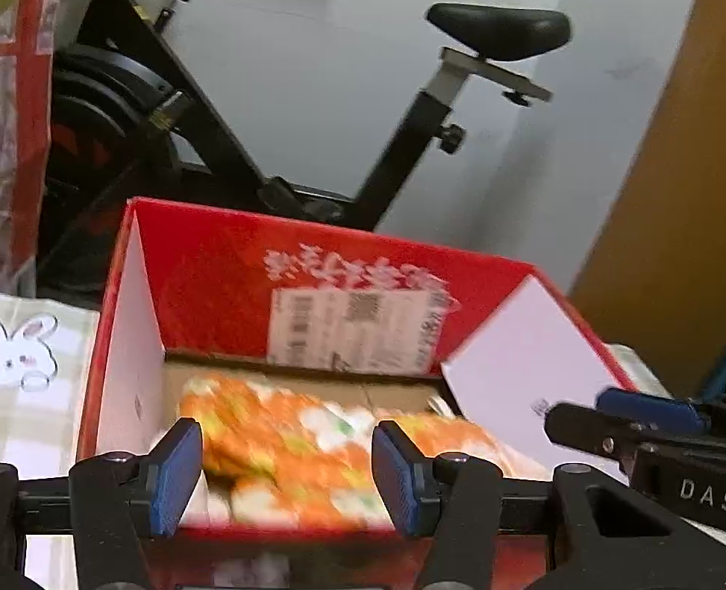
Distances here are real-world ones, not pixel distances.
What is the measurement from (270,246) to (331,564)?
225 mm

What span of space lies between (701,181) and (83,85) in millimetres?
986

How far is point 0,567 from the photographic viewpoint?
0.178 feet

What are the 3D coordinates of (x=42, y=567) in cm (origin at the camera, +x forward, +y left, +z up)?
(23.0, 16.2, -14.3)

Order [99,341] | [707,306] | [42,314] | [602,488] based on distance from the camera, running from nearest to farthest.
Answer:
[602,488] → [99,341] → [42,314] → [707,306]

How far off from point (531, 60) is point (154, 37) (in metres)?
0.799

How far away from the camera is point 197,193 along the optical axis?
39.63 inches

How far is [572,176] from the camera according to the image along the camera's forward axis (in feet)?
3.031

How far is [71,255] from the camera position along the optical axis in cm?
101.8

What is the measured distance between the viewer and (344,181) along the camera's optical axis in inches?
50.13

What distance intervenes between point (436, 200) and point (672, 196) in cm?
69.8

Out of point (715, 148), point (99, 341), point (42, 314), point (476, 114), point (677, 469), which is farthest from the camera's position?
point (476, 114)

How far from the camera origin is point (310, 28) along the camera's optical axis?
110.0 centimetres

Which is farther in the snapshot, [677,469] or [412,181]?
[412,181]

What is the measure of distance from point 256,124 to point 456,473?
1.195 metres

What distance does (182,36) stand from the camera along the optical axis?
1.091m

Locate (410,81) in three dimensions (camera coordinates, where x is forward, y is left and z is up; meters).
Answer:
(1.166, -0.112, 0.466)

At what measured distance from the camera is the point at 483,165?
4.149 feet

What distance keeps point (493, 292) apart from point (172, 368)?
24.9cm

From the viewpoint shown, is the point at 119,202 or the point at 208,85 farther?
the point at 208,85

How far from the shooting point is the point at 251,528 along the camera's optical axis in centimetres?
16.4

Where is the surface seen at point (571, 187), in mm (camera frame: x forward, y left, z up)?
(924, -369, 186)
